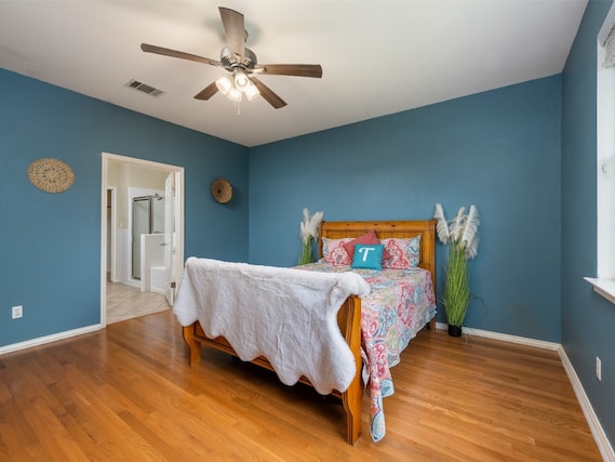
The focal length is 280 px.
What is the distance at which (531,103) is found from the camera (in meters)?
2.68

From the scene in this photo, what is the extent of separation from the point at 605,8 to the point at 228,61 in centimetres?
219

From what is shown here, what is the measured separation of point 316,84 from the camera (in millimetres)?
2804

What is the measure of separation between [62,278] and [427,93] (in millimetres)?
4310

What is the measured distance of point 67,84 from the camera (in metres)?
2.83

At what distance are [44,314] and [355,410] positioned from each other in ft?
10.4

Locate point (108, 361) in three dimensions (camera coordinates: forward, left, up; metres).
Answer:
(2.38, 1.69, -1.11)

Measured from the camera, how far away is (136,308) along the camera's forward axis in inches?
156

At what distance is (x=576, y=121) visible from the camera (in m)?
2.01

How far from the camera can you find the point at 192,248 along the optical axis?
13.5ft

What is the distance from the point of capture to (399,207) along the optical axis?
345 centimetres

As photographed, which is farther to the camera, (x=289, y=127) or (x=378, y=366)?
(x=289, y=127)

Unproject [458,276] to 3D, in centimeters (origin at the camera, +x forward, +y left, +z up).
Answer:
(284, -157, -47)

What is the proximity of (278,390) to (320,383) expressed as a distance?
59 centimetres

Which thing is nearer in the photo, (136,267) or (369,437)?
(369,437)

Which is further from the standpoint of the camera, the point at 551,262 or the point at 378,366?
the point at 551,262

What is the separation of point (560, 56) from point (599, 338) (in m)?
2.26

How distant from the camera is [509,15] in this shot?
185 cm

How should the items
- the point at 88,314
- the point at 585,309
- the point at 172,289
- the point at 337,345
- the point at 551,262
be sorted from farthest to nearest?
the point at 172,289, the point at 88,314, the point at 551,262, the point at 585,309, the point at 337,345

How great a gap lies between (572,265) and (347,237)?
225 centimetres

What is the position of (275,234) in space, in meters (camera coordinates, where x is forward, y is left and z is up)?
(4.68, 0.54, -0.06)

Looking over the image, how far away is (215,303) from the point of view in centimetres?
206

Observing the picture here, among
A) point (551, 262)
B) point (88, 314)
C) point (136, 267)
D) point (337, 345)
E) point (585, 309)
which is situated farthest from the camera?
point (136, 267)
